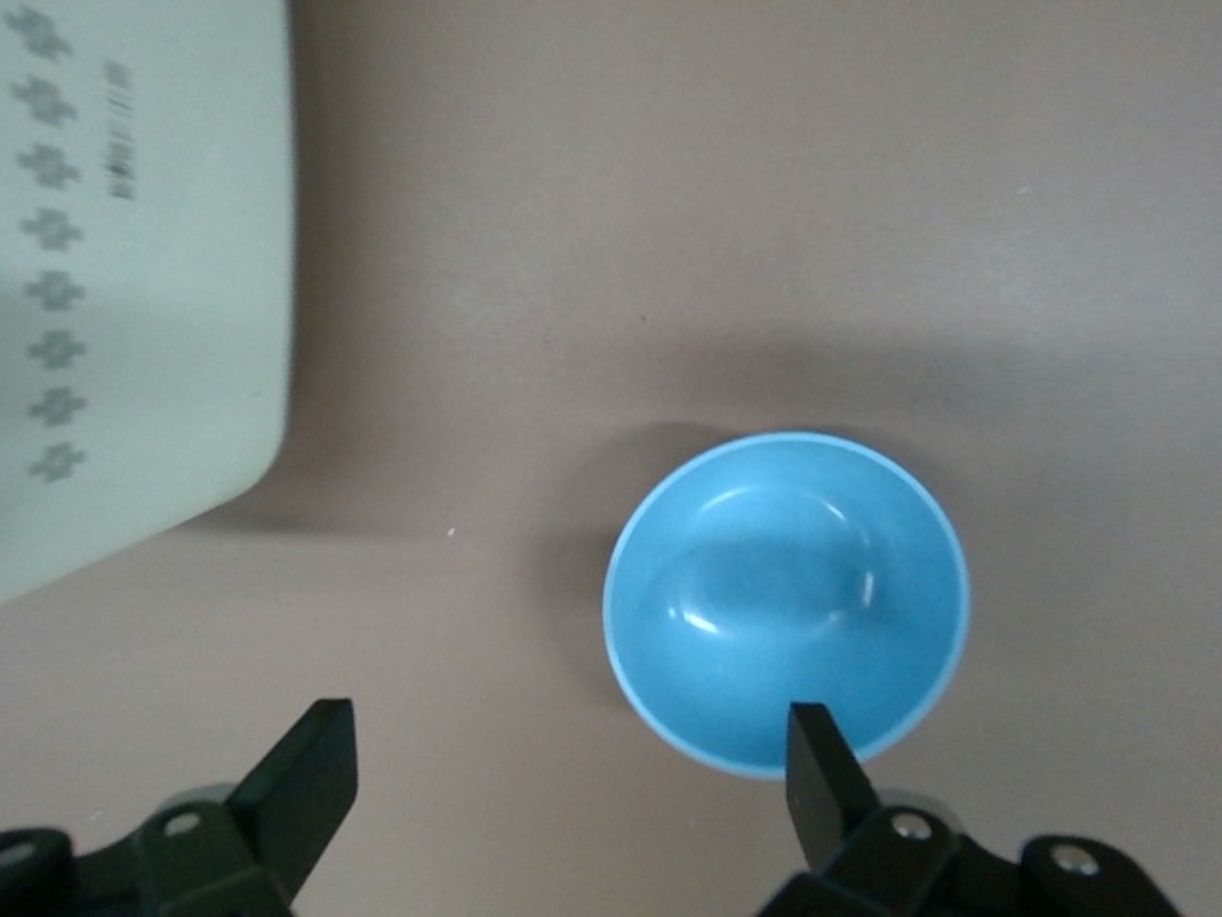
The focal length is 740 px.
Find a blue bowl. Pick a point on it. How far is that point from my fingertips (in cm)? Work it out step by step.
Where the fingertips would meet: pixel (570, 746), depth ≈ 16.4 cm
Blue bowl: pixel (791, 568), depth ≈ 31.8 cm
Ahead = object depth − fingertip depth = 31.8 − 16.4 = 15.4 cm
Right of the fingertips ≈ 8.5 cm
Down from the fingertips ≈ -1.9 cm
Total distance = √(ahead² + right² + down²) = √(15.4² + 8.5² + (-1.9)²) = 17.7 cm
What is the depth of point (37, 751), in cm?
34.4
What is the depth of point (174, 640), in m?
0.334
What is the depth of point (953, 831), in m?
0.105
